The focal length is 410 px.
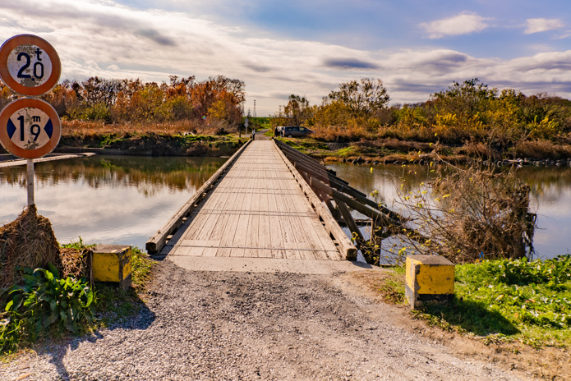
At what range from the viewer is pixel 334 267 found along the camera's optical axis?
19.9ft

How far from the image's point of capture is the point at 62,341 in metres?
3.53

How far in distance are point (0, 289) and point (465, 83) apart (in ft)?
170

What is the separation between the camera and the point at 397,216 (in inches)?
421

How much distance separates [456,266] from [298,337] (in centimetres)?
340

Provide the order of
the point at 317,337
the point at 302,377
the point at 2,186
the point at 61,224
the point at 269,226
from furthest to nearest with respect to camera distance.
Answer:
the point at 2,186 → the point at 61,224 → the point at 269,226 → the point at 317,337 → the point at 302,377

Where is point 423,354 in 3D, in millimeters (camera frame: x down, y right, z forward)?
(1391, 1154, 3826)

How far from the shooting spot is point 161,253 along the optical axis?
614 cm

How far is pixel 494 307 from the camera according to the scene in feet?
15.4

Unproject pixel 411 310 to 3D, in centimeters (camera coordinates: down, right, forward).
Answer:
(125, 129, 465)

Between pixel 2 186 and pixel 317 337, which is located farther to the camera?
pixel 2 186

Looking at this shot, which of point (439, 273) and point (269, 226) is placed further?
point (269, 226)

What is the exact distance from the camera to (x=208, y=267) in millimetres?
5726

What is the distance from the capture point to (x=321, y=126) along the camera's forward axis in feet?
165

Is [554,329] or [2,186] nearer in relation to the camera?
[554,329]

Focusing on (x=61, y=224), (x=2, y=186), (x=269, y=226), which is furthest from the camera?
(x=2, y=186)

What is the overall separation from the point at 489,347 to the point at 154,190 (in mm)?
17633

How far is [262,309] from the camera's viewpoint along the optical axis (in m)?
4.51

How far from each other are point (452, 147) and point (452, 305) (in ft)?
122

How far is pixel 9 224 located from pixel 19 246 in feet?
0.87

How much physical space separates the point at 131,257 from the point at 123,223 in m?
8.70

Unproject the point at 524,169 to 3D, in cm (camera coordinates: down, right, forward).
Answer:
(-167, 1710, 3223)

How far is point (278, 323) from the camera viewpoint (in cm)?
422
